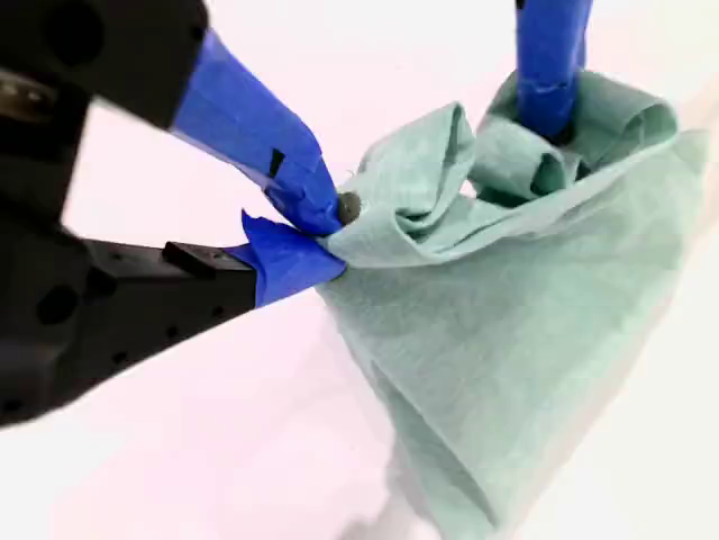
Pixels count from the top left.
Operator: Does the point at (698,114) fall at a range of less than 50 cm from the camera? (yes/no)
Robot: Yes.
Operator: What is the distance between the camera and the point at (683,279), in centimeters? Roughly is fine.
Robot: 18 cm.
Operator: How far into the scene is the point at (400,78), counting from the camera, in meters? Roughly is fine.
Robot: 0.36 m.
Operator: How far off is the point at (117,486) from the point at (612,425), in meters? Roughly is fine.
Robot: 0.27 m.
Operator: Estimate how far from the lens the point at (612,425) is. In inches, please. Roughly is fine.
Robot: 7 in.
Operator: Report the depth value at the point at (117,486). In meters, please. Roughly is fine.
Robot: 0.29 m.
